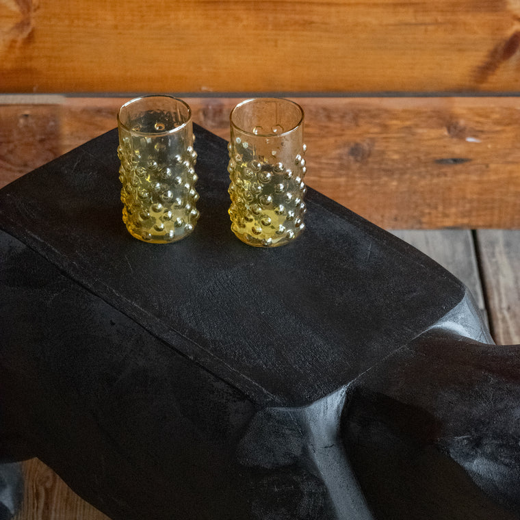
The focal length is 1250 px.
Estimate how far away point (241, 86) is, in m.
1.608
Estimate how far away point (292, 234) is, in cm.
118.5
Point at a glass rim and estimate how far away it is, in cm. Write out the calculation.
Location: (267, 99)
Opposite edges: (229, 116), (304, 117)
Span in pixels = sqrt((304 - 229)^2 + (117 - 116)^2) = 75 px
Physical span: about 6.8 cm
Distance from the camera = focal length * physical span / span in pixels = 1250 * 6.8 / 75 = 113.3 cm
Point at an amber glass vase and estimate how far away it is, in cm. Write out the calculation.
Location: (267, 172)
Opposite edges: (266, 98), (267, 245)
Span in pixels = sqrt((267 - 266)^2 + (245 - 98)^2) = 147 px
Physical span: about 13.7 cm
Distance from the camera = focal length * physical span / span in pixels = 1250 * 13.7 / 147 = 116.5 cm
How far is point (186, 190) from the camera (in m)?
1.168
